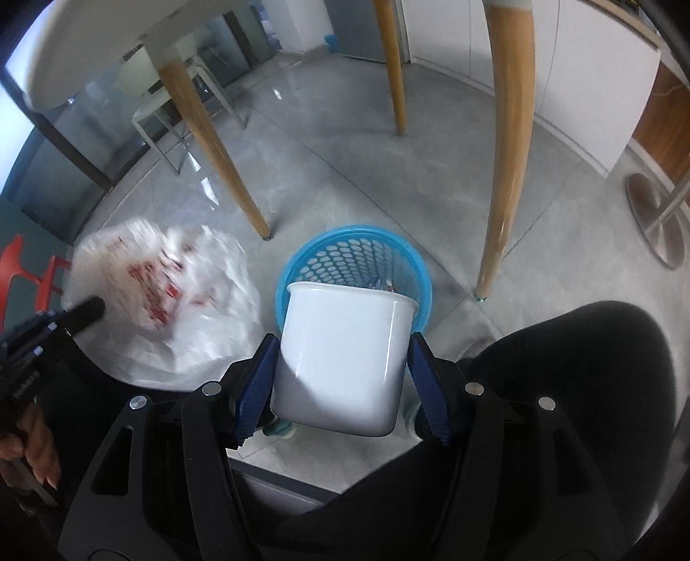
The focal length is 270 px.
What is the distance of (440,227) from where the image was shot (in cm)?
73.0

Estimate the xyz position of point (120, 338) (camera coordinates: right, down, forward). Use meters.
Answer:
(-0.157, 0.045, 0.132)

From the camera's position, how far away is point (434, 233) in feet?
2.387

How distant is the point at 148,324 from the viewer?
0.144m

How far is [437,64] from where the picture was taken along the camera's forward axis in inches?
39.77

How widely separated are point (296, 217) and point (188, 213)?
58.1 centimetres

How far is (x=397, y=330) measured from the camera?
4.11 inches

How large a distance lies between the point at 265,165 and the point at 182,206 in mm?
468

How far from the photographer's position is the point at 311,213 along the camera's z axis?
33.72 inches

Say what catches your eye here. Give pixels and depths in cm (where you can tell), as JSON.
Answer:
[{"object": "white cup", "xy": [345, 354], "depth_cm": 10.0}, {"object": "blue mesh waste basket", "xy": [358, 255]}]

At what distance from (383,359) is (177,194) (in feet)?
4.663

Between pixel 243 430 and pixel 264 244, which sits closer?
pixel 243 430

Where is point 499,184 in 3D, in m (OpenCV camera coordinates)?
(0.214, -0.123, 0.305)

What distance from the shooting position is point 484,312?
61.2cm

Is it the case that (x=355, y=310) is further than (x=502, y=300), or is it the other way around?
(x=502, y=300)

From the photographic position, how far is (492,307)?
2.005 ft

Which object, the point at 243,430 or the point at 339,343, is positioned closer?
the point at 243,430

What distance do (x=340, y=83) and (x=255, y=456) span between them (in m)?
1.679
